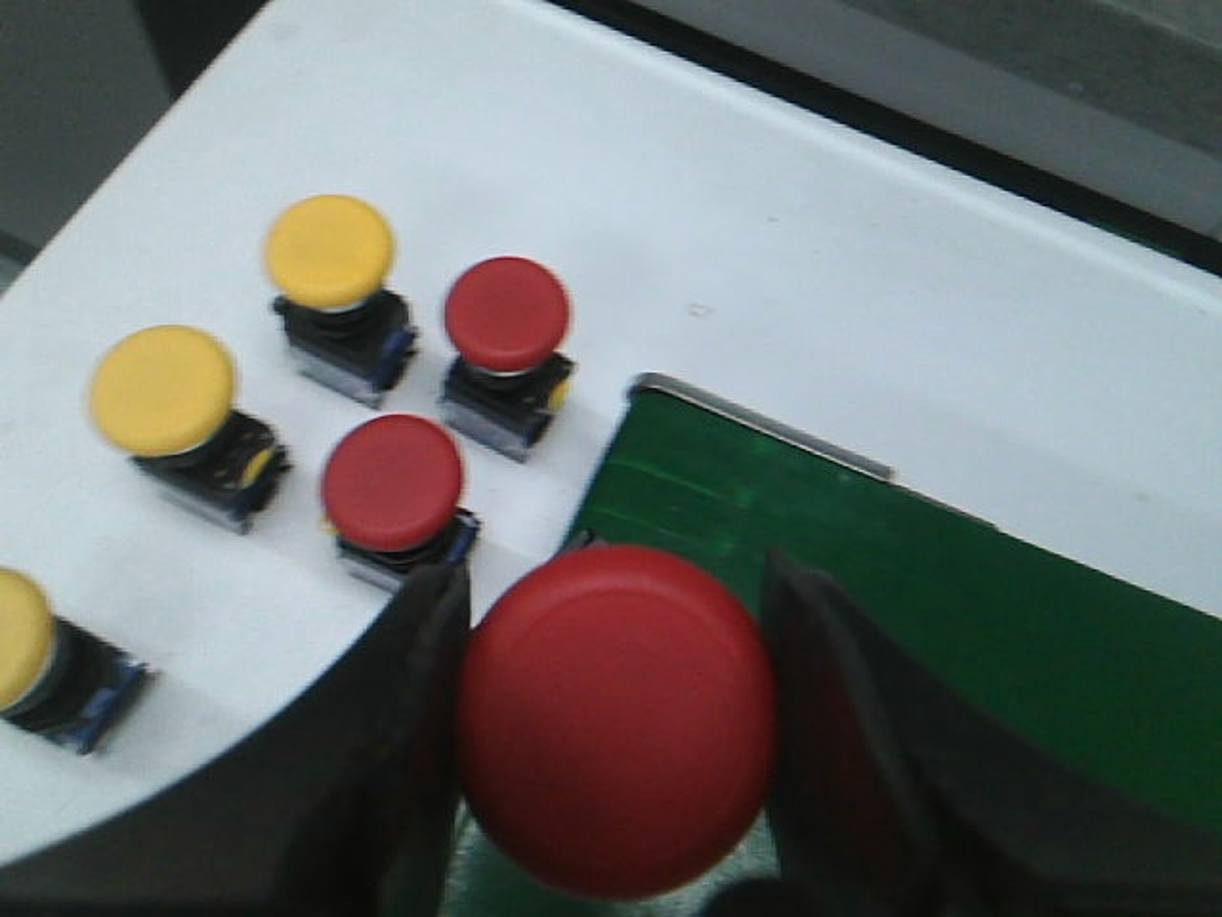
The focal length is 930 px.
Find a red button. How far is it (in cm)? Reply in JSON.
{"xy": [617, 696], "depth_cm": 10.2}
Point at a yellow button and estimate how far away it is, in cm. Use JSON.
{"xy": [329, 253], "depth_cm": 27.2}
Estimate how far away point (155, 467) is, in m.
0.28
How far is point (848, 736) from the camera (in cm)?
8.9
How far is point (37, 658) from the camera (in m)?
0.23
